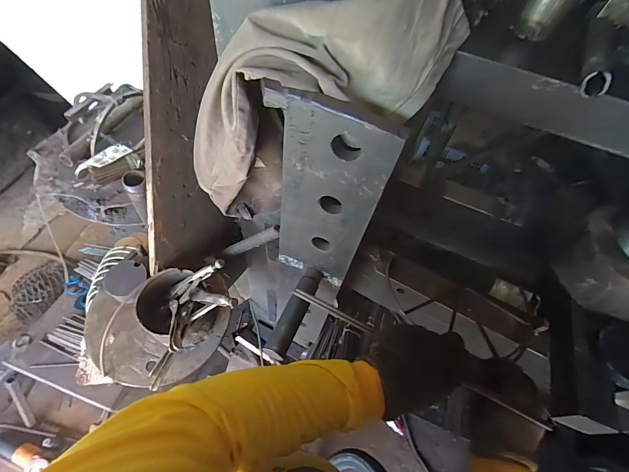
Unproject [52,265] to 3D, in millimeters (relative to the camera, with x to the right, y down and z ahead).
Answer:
(-1182, 134, 1408)

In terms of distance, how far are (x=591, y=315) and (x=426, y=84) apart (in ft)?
1.33

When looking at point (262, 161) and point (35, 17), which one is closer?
point (262, 161)

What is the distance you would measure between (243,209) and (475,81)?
36.4 cm

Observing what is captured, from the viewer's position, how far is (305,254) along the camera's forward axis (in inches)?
21.06

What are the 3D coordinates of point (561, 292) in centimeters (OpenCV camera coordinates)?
(37.9, 8.8, 51.1)

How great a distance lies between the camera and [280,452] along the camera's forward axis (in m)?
0.31

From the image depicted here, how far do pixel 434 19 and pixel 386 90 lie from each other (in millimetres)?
65

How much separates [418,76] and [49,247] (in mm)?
1888

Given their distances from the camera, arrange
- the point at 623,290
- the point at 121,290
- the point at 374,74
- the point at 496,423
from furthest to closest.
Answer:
1. the point at 121,290
2. the point at 623,290
3. the point at 496,423
4. the point at 374,74

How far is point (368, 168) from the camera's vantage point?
344 millimetres

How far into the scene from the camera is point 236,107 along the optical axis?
33.0 centimetres

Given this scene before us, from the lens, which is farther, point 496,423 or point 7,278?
point 7,278

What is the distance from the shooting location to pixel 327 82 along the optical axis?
1.028ft

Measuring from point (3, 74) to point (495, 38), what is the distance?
6.631 feet

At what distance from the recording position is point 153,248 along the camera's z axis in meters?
0.53

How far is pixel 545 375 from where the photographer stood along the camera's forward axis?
19.23 inches

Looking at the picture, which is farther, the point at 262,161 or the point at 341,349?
the point at 341,349

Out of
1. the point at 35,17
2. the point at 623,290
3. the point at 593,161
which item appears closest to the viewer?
the point at 623,290

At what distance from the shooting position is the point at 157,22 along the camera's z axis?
0.54 metres

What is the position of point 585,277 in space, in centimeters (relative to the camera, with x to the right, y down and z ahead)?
(37.8, 5.8, 46.6)

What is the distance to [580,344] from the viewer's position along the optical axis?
1.474ft

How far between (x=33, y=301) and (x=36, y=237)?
1.466 feet
